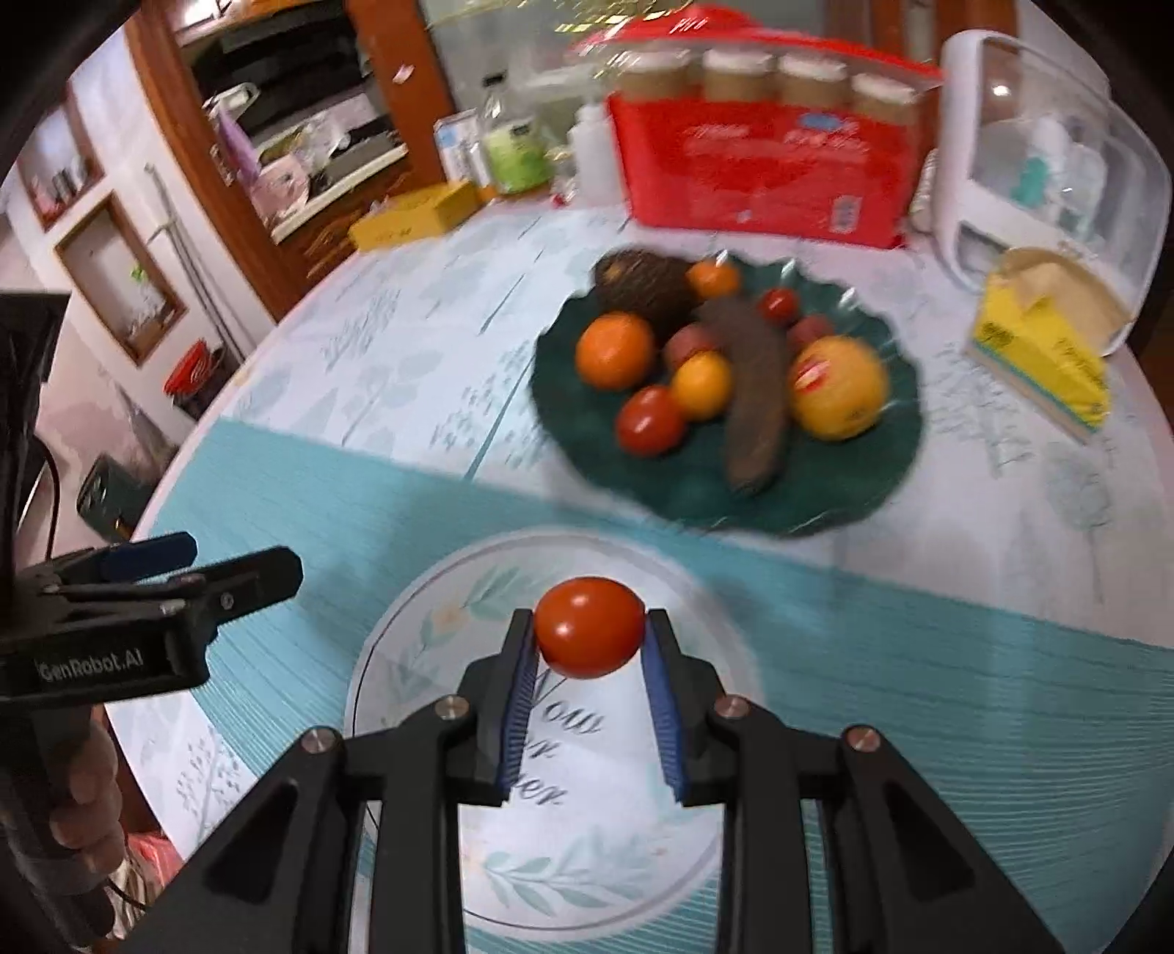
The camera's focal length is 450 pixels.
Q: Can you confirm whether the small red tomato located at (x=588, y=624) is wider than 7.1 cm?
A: no
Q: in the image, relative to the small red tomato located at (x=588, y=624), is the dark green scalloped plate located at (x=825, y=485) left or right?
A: right
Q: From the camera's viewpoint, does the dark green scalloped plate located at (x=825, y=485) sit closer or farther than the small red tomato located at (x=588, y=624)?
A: farther
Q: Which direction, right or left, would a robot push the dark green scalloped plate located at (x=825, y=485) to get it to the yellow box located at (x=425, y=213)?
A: left
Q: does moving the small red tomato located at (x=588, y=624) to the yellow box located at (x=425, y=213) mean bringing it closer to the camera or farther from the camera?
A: farther
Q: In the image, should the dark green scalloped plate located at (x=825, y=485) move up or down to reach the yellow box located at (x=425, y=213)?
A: up
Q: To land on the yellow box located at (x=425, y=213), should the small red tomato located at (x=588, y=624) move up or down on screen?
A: up
